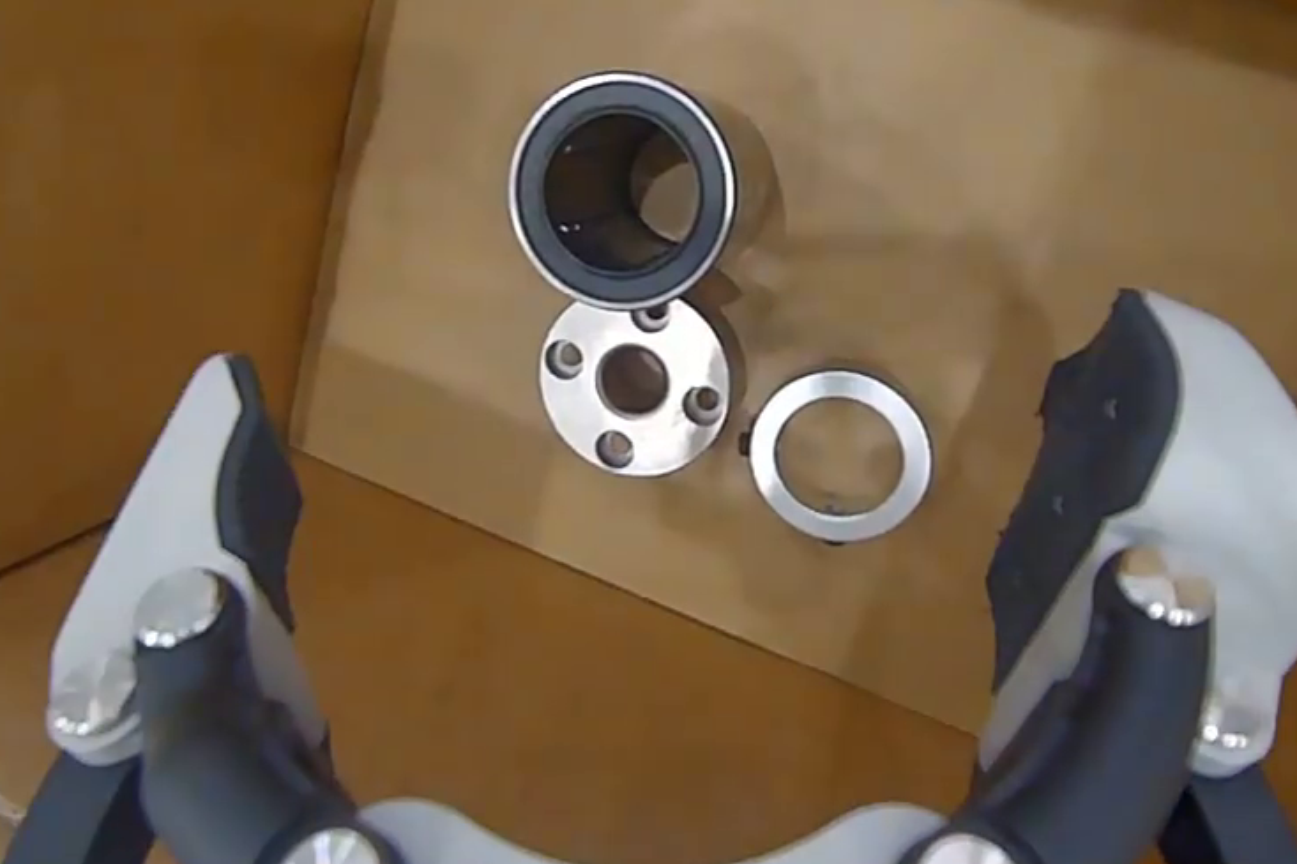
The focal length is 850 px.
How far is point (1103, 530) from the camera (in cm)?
7.7
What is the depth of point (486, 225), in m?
0.267
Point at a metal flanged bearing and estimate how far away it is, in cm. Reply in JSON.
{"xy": [629, 386], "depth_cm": 24.8}
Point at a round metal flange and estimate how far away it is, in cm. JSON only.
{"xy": [833, 386], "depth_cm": 23.3}
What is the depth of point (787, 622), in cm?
26.3
